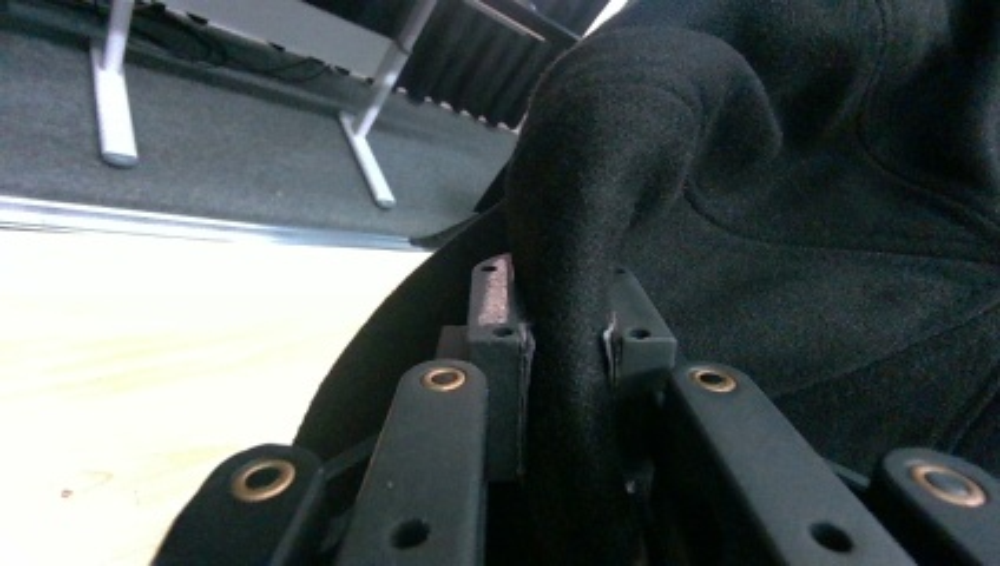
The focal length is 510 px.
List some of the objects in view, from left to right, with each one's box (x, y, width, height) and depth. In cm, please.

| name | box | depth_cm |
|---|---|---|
| white metal-legged desk | [92, 0, 344, 208] | 156.8 |
| black curtain | [307, 0, 301, 127] | 242.9 |

